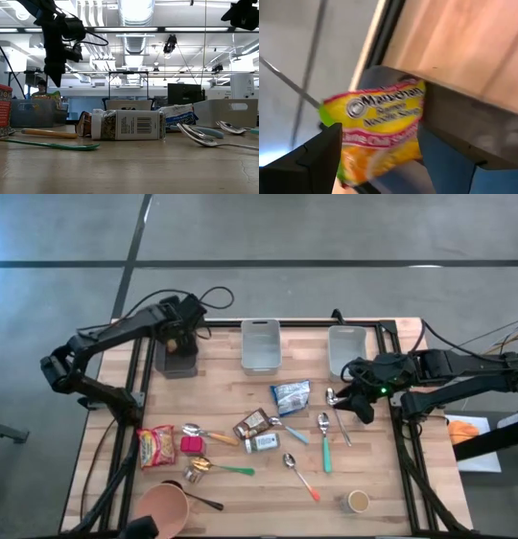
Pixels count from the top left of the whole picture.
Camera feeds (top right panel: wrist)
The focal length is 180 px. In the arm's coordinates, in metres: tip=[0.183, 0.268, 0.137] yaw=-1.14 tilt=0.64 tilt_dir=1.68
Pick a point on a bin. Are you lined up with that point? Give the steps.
Bin: pixel (470, 116)
Going straight down, the gripper lands at: (437, 98)
Offset right in the image ≈ 0.040 m
Offset up in the image ≈ -0.020 m
Image right, in the arm's axes = (cos(yaw), sin(yaw)) = (cos(-1.14), sin(-1.14)) = (0.418, -0.909)
Image up, in the arm's axes = (-sin(yaw), cos(yaw)) = (0.909, 0.418)
Move = offset right · image right + offset up · image up = 0.040 · (0.418, -0.909) + (-0.020) · (0.909, 0.418) = (-0.001, -0.045) m
New position = tip + move = (0.183, 0.268) + (-0.001, -0.045) = (0.182, 0.223) m
Length of the move = √((-0.001)² + (-0.045)²) = 0.045 m
Lined up (within 0.02 m)? 0.045 ≥ 0.02, so no
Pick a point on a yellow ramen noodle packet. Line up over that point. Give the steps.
Yellow ramen noodle packet: pixel (375, 121)
Going straight down, the gripper lands at: (437, 98)
Offset right in the image ≈ -0.042 m
Offset up in the image ≈ -0.018 m
Image right, in the arm's axes = (cos(yaw), sin(yaw)) = (cos(-1.14), sin(-1.14)) = (0.418, -0.909)
Image up, in the arm's axes = (-sin(yaw), cos(yaw)) = (0.909, 0.418)
Move = offset right · image right + offset up · image up = -0.042 · (0.418, -0.909) + (-0.018) · (0.909, 0.418) = (-0.034, 0.031) m
New position = tip + move = (0.183, 0.268) + (-0.034, 0.031) = (0.149, 0.299) m
Length of the move = √((-0.034)² + 0.031²) = 0.046 m
Lined up before the move (within 0.02 m)? 0.046 ≥ 0.02, so no
